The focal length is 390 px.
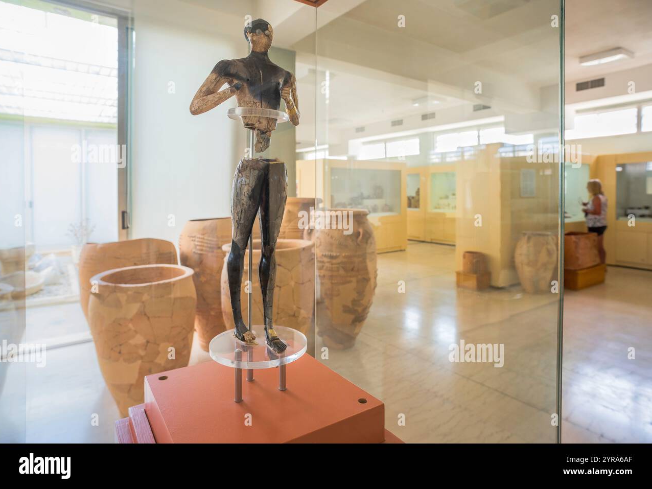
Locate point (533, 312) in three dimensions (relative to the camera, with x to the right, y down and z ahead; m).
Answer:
(1.05, 0.35, 1.97)

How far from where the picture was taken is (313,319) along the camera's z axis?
9.05 feet

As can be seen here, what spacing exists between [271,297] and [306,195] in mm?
1491

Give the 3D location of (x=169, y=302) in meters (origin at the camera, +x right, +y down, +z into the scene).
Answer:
(-0.80, 0.30, 2.00)

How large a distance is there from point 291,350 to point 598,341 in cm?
302

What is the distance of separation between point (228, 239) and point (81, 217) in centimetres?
105

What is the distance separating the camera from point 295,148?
2.52 meters

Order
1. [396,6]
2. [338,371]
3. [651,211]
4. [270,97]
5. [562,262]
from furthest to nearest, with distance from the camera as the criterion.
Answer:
[651,211] → [338,371] → [396,6] → [562,262] → [270,97]

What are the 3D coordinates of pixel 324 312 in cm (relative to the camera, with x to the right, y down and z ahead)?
(-1, 48, 274)

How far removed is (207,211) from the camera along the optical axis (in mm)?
2368

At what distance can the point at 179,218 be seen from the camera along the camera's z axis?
2.37 meters

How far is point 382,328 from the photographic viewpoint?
2624 millimetres

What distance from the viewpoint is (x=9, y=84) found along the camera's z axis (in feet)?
7.03

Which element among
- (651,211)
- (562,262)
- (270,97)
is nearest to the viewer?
(270,97)

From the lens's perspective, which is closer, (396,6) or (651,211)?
(396,6)

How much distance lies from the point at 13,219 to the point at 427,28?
2401 millimetres

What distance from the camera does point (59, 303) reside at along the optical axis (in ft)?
8.64

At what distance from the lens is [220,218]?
2411 millimetres

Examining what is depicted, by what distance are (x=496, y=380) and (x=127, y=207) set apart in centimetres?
248

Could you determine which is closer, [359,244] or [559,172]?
[559,172]

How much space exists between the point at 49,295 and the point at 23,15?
172 cm

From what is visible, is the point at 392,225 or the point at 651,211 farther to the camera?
the point at 651,211

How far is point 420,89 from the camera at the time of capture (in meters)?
2.17
